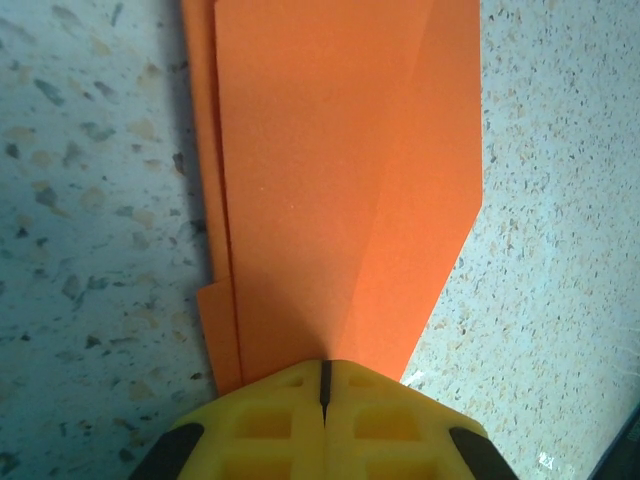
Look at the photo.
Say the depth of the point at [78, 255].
6.0 centimetres or so.
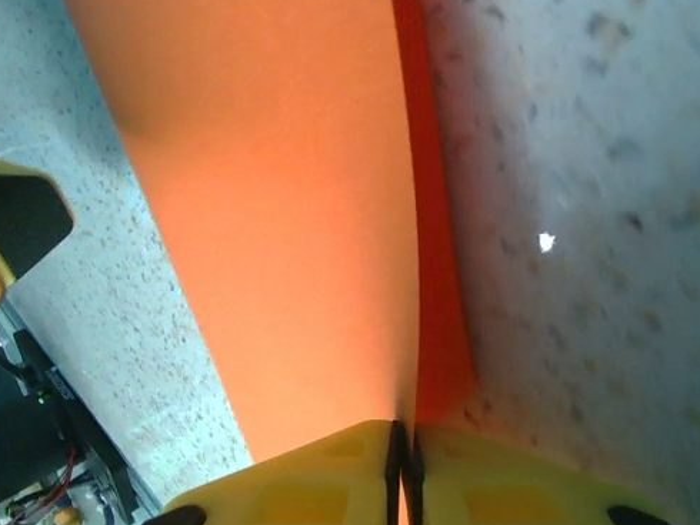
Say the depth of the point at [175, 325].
19.8 centimetres or so.
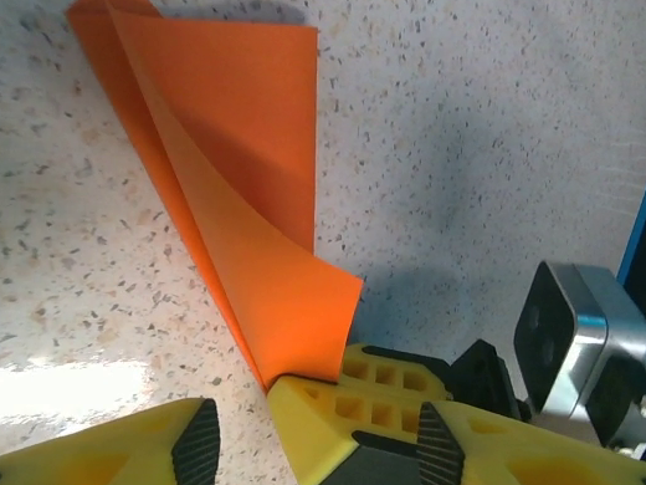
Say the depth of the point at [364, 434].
16.4 centimetres or so.
